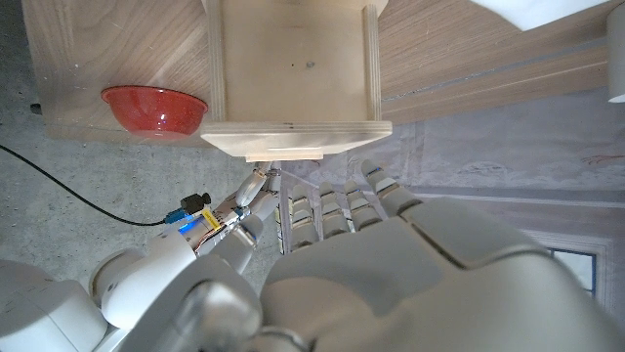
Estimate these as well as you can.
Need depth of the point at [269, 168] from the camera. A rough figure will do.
~402 mm
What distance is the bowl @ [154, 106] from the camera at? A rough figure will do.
~354 mm
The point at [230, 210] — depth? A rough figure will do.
~362 mm
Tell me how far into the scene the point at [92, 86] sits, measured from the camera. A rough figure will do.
~331 mm
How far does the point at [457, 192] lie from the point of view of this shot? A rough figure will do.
~587 mm
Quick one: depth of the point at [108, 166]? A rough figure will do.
~753 mm
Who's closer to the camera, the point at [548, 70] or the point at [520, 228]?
the point at [548, 70]
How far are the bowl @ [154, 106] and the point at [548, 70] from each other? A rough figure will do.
~642 mm
